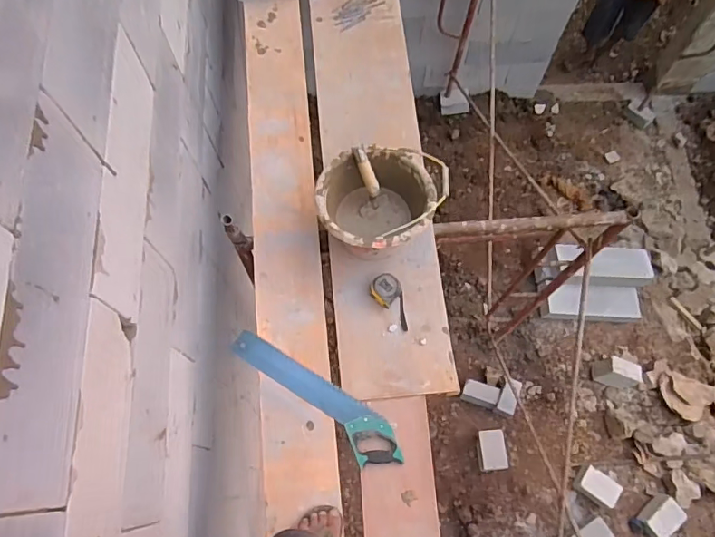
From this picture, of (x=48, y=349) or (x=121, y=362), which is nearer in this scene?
(x=48, y=349)

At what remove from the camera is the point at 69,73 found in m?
0.851

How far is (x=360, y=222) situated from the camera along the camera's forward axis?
1343mm

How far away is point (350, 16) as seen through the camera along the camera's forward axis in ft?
5.303

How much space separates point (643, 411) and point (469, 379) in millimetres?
846

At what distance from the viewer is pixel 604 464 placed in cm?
231.8

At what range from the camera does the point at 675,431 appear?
236.8cm

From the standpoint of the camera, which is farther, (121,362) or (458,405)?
(458,405)

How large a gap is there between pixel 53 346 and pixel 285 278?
2.065 feet

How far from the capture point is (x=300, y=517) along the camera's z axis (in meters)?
1.084

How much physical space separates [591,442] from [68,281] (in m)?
2.359

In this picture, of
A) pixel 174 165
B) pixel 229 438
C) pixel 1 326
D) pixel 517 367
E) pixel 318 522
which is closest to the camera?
pixel 1 326

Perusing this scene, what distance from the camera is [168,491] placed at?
1.099 metres

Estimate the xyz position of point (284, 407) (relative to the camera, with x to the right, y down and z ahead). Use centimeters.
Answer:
(-17.3, 33.2, 119.2)

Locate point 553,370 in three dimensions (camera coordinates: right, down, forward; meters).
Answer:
(0.996, 0.522, 2.539)

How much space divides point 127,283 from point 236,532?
3.416 ft

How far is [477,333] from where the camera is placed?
8.857ft

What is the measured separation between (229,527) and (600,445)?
1.741 m

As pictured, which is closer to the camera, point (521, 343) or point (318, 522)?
point (318, 522)

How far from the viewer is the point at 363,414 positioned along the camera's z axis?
47.06 inches

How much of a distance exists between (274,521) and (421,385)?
1.507 ft

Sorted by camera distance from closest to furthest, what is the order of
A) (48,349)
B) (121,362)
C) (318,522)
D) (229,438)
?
(48,349) → (121,362) → (318,522) → (229,438)

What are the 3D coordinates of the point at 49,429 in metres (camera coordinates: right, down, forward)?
(-0.427, 0.225, 0.705)
